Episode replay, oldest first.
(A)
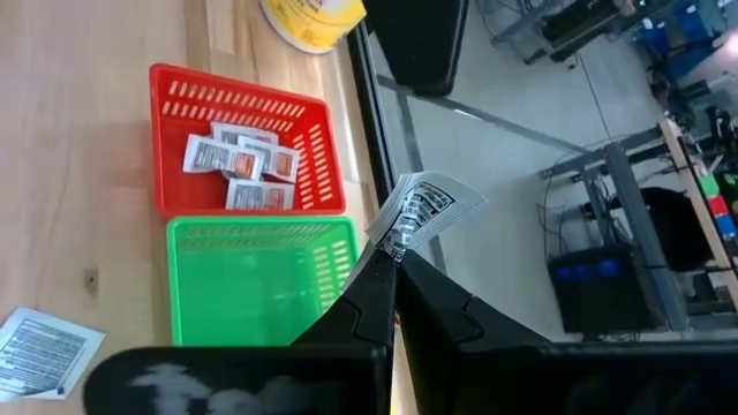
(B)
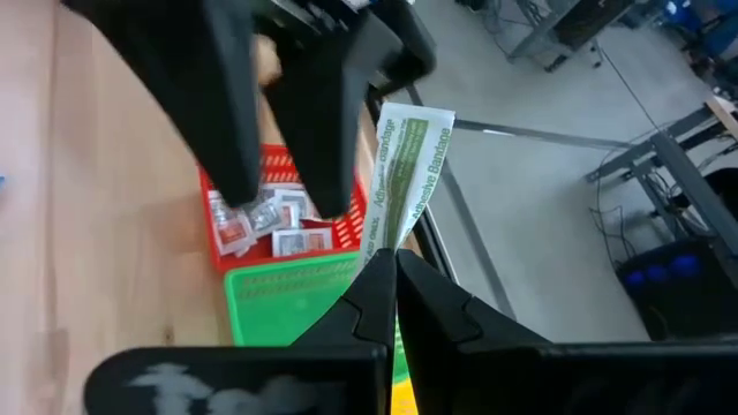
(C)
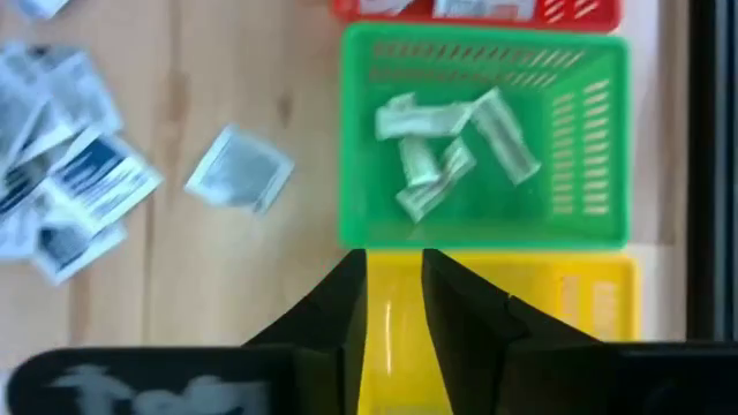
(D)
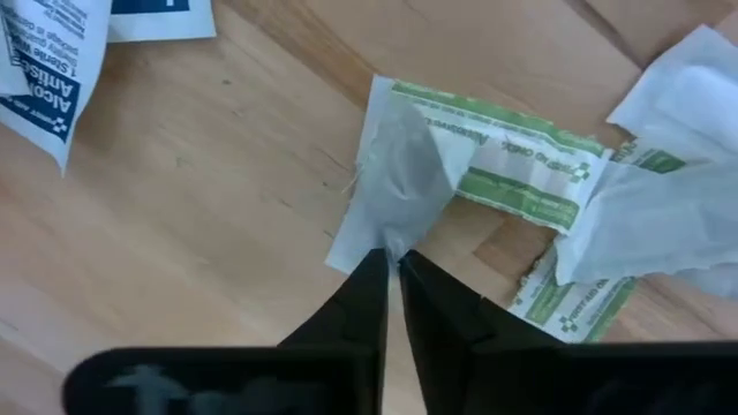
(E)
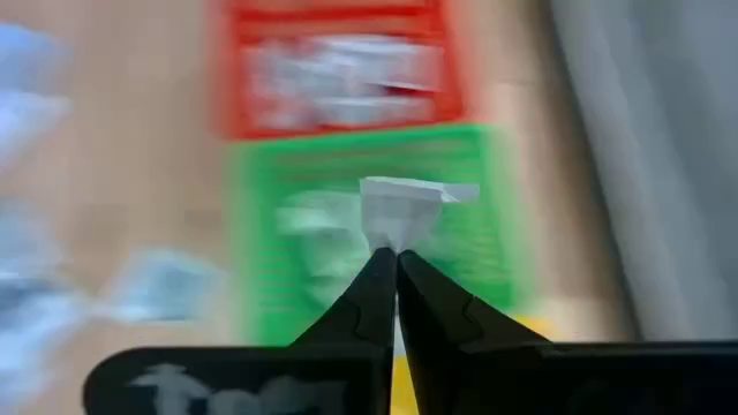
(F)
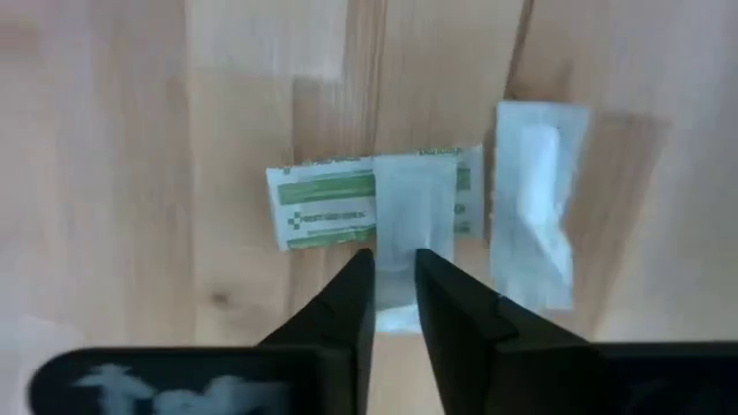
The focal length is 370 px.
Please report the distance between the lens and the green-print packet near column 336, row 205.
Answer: 11 cm
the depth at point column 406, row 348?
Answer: 12 cm
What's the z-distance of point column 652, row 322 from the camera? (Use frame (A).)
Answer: 199 cm
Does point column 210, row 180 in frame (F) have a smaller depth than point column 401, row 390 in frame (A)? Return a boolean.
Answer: true
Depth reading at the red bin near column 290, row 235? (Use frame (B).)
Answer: 36 cm
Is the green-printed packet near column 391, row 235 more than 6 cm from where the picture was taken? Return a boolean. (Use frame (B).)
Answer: true
